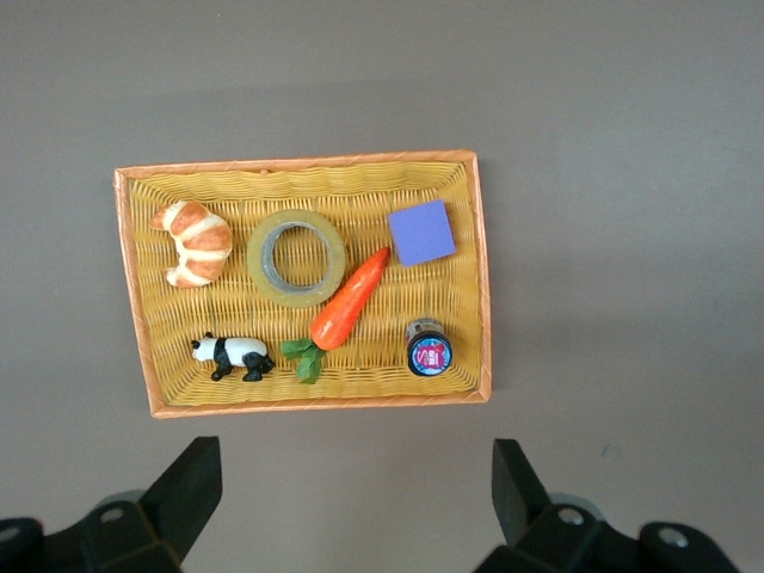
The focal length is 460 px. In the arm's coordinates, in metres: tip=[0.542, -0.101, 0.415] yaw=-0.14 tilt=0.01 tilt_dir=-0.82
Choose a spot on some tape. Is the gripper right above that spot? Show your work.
Tape: pixel (284, 293)
Where the gripper would land: (374, 309)
Gap right in the image ≈ -0.100 m
Gap up in the image ≈ 0.027 m
Image right, in the arm's axes = (cos(yaw), sin(yaw)) = (cos(-0.14), sin(-0.14)) = (0.990, -0.140)
Image up, in the arm's axes = (-sin(yaw), cos(yaw)) = (0.140, 0.990)
Move = gap right × image right + gap up × image up = -0.100 × (0.990, -0.140) + 0.027 × (0.140, 0.990) = (-0.095, 0.041) m
Target = tip + move = (0.542, -0.101) + (-0.095, 0.041) = (0.447, -0.060) m
Length of the move = √((-0.095)² + 0.041²) = 0.103 m
Lined up (within 0.02 m)? 0.103 ≥ 0.02, so no
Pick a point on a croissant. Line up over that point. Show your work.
Croissant: pixel (199, 233)
Where the gripper would land: (374, 309)
Gap right in the image ≈ -0.191 m
Gap up in the image ≈ 0.096 m
Image right, in the arm's axes = (cos(yaw), sin(yaw)) = (cos(-0.14), sin(-0.14)) = (0.990, -0.140)
Image up, in the arm's axes = (-sin(yaw), cos(yaw)) = (0.140, 0.990)
Move = gap right × image right + gap up × image up = -0.191 × (0.990, -0.140) + 0.096 × (0.140, 0.990) = (-0.176, 0.122) m
Target = tip + move = (0.542, -0.101) + (-0.176, 0.122) = (0.366, 0.021) m
Length of the move = √((-0.176)² + 0.122²) = 0.214 m
Lined up before moving (within 0.02 m)? 0.214 ≥ 0.02, so no
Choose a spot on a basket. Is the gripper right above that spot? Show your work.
Basket: pixel (353, 190)
Where the gripper would land: (374, 309)
Gap right in the image ≈ -0.021 m
Gap up in the image ≈ 0.144 m
Image right, in the arm's axes = (cos(yaw), sin(yaw)) = (cos(-0.14), sin(-0.14)) = (0.990, -0.140)
Image up, in the arm's axes = (-sin(yaw), cos(yaw)) = (0.140, 0.990)
Move = gap right × image right + gap up × image up = -0.021 × (0.990, -0.140) + 0.144 × (0.140, 0.990) = (-0.001, 0.145) m
Target = tip + move = (0.542, -0.101) + (-0.001, 0.145) = (0.541, 0.044) m
Length of the move = √((-0.001)² + 0.145²) = 0.145 m
Lined up (within 0.02 m)? 0.145 ≥ 0.02, so no
